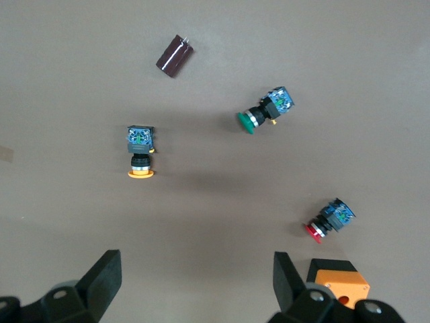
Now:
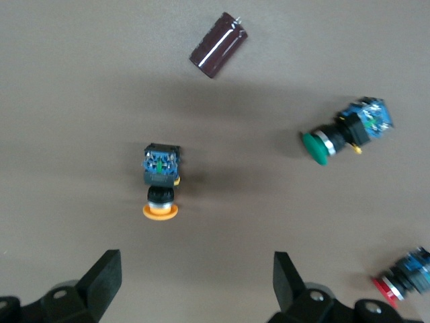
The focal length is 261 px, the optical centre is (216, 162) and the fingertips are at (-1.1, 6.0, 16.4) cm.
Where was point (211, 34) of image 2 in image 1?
[169, 49]
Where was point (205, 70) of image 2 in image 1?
[166, 72]
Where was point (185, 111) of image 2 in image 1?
[155, 101]
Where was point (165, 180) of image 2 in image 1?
[143, 148]
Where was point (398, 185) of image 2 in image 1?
[310, 149]
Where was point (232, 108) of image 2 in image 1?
[188, 99]
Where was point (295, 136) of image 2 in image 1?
[233, 116]
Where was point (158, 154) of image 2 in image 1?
[137, 130]
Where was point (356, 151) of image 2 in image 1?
[272, 123]
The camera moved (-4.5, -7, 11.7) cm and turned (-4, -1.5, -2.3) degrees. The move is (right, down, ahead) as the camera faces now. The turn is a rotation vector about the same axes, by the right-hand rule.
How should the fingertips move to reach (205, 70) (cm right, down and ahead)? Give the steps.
Same point in image 1: (166, 72)
Lens distortion: small
Corrected for the turn = (166, 72) rotated by (4, 1.5, 2.3) degrees = (176, 50)
Disparity in x = 176 - 205 = -29 px
Pixels from centre = 176 - 216 = -40 px
Depth = (focal length × move right - pixels from centre × move ahead) / disparity = (261 × (-4.5) - (-40) × 11.7) / (-29) = (-1174.5 - (-468)) / (-29) = -706.5 / (-29) = 24.4 cm
Right of the camera = (x - centre x) × depth / focal length = (205 - 216) × 24.4 / 261 = -1.0 cm
Down from the camera = (y - centre y) × depth / focal length = (70 - 162) × 24.4 / 261 = -8.6 cm
Offset = (right, down, depth) - fingertips = (-1.0, -8.6, 24.4) - (-1.1, 6.0, 16.4) = (0.1, -14.6, 8.0) cm
Would closing now pinch that exact spot? no
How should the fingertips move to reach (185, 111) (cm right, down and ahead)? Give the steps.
Same point in image 1: (155, 101)
Lens distortion: small
Corrected for the turn = (155, 101) rotated by (4, 1.5, 2.3) degrees = (164, 80)
Disparity in y = 80 - 111 = -31 px
Pixels from centre = 80 - 162 = -82 px
Depth = (focal length × move down - pixels from centre × move ahead) / disparity = (261 × (-7) - (-82) × 11.7) / (-31) = (-1827 - (-959.4)) / (-31) = -867.6 / (-31) = 28.0 cm
Right of the camera = (x - centre x) × depth / focal length = (185 - 216) × 28.0 / 261 = -3.3 cm
Down from the camera = (y - centre y) × depth / focal length = (111 - 162) × 28.0 / 261 = -5.5 cm
Offset = (right, down, depth) - fingertips = (-3.3, -5.5, 28.0) - (-1.1, 6.0, 16.4) = (-2.2, -11.5, 11.6) cm
Would closing now pinch that exact spot? no
